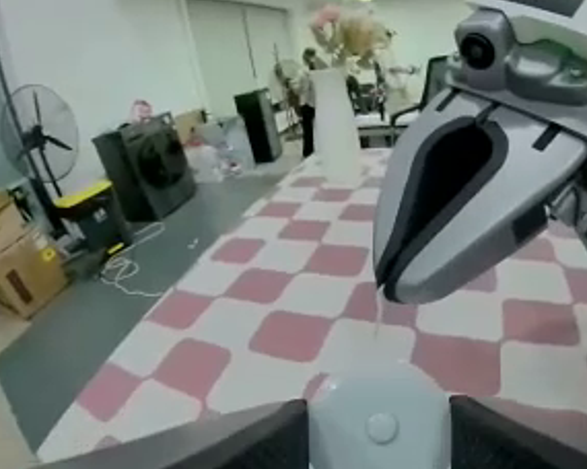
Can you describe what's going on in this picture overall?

A grey robotic gripper reaches in over a table with a pink and white checkered surface, with a rounded white object held at the bottom of the view. Flowers stand in a tall white vase further along the table. Behind it is a cluttered room with a grey-green floor, a fan, boxes, a dark front-loading machine and a person in the background.

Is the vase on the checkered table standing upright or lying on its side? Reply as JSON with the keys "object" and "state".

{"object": "vase", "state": "upright"}

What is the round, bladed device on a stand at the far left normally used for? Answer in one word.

Cooling

Need to know how much deeper the spot at <433, 15> is than the spot at <503, 15>. (in cm) A rough figure will do. Digits only.

436

Looking at this photo, what's the depth of the point @ <380, 447>? (in cm) A rough figure will do. Digits only.

8

